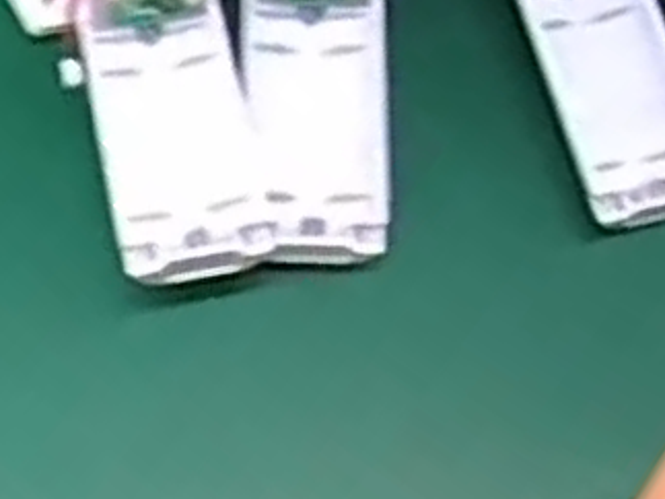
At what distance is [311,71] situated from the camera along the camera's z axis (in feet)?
1.387

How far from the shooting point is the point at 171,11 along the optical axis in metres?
0.406

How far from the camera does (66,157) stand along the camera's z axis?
0.440 m

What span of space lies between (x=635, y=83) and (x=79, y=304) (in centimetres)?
19.6

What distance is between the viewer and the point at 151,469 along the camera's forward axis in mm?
485

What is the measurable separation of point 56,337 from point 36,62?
3.81 inches

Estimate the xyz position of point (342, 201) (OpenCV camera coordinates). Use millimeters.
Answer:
(3, -14, 405)

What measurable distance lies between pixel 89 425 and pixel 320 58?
155 mm

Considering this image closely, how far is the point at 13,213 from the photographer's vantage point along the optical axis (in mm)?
453

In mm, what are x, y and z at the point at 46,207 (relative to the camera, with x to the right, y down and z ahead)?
(-96, -14, 450)

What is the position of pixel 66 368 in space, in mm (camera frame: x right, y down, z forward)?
(-92, 41, 472)

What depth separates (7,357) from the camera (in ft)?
1.553

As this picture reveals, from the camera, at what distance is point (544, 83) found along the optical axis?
42.1 cm

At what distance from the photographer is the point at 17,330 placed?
1.537 feet

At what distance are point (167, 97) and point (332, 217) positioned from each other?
6.5 cm

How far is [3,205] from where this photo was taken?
45.3cm

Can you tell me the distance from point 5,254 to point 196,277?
103 millimetres
